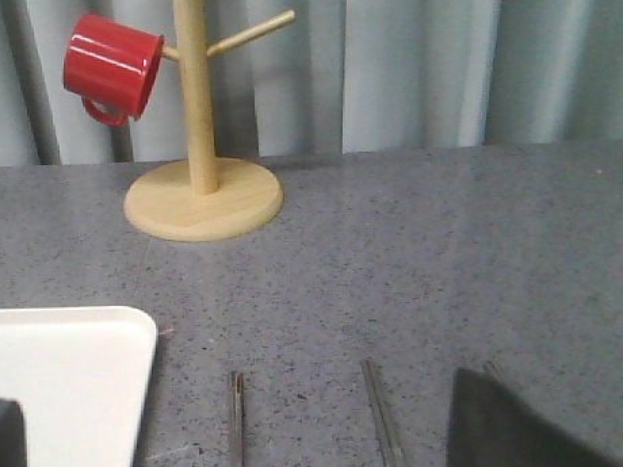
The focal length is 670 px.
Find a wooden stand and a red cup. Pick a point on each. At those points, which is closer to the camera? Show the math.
Wooden stand: pixel (207, 196), depth ≈ 61.3 cm
Red cup: pixel (111, 57), depth ≈ 52.7 cm
Comparison: 52.7 < 61.3
Closer to the camera: red cup
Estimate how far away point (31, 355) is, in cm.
45.6
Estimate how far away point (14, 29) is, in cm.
66.8
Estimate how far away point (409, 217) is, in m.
0.58
